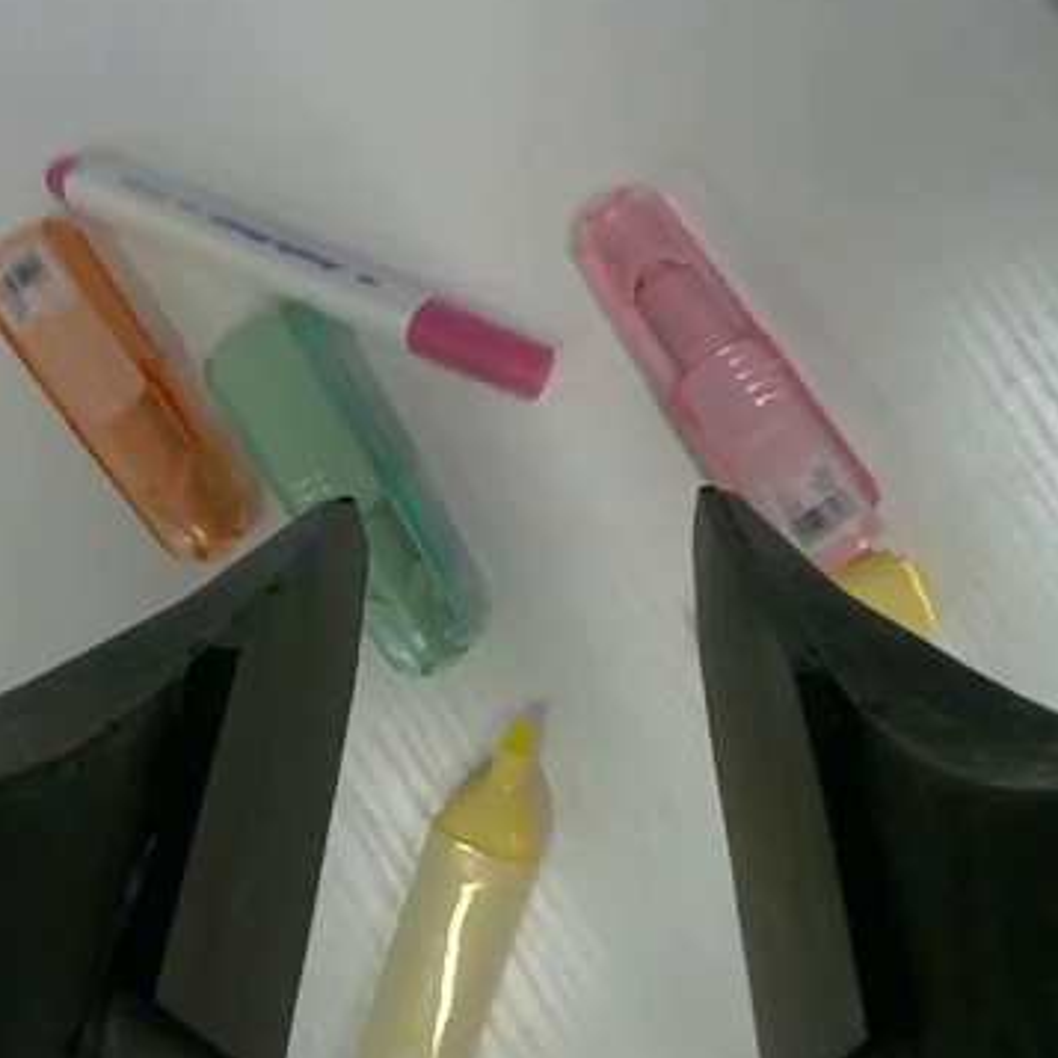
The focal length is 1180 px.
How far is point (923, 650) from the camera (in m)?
0.093
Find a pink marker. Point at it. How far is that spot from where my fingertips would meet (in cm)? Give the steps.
Where the fingertips would meet: at (527, 519), depth ≈ 14.9 cm
Pink marker: at (368, 297), depth ≈ 25.0 cm
Ahead = object depth - fingertip depth = 25.0 - 14.9 = 10.1 cm
Right of the fingertips ≈ -3.7 cm
Down from the fingertips ≈ -3.4 cm
Distance = √(ahead² + right² + down²) = √(10.1² + (-3.7)² + (-3.4)²) = 11.3 cm
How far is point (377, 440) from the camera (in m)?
0.253
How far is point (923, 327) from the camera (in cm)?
24.2
